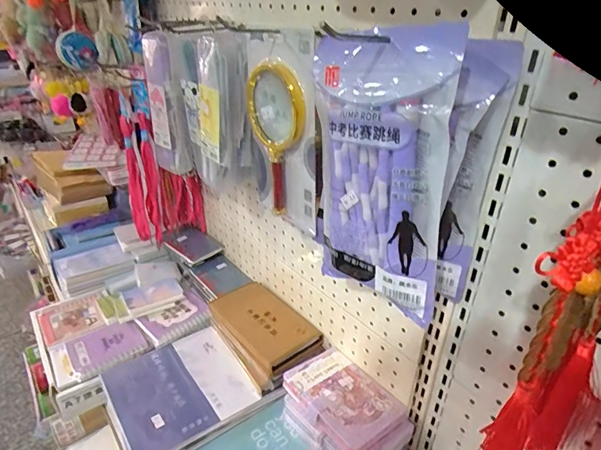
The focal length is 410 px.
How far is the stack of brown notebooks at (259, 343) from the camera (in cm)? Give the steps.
Endpoints: (216, 298), (278, 384)
Actual size ≈ 17.6 cm
Size in the image = √((278 − 216)² + (384 − 298)²) = 106 px
Depth = focal length × actual size / size in the image = 410 × 17.6 / 106 = 68.1 cm
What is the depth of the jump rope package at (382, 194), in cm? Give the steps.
Endpoints: (456, 22), (418, 325)
Actual size ≈ 26.9 cm
Size in the image = √((456 − 418)² + (325 − 22)²) = 305 px
Depth = focal length × actual size / size in the image = 410 × 26.9 / 305 = 36.2 cm
